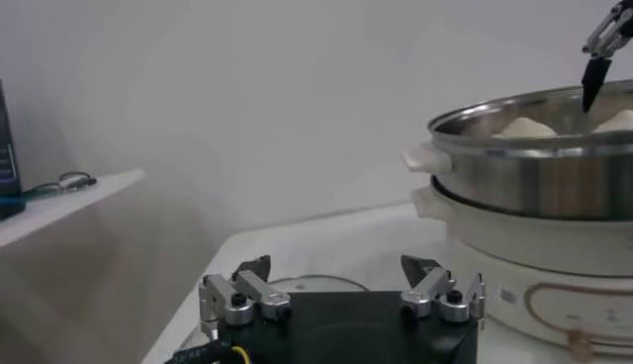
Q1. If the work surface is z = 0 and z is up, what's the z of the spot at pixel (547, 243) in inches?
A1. Approximately 4.8in

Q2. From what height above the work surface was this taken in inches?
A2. Approximately 11.7in

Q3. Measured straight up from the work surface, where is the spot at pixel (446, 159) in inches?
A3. Approximately 7.6in

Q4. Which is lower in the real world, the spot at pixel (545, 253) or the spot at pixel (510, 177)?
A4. The spot at pixel (545, 253)

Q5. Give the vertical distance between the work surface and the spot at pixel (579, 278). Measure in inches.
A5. Approximately 3.6in

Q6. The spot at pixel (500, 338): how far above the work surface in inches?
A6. Approximately 0.0in

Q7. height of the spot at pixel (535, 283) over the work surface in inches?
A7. Approximately 3.1in

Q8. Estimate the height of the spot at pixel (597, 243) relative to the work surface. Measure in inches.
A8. Approximately 5.0in

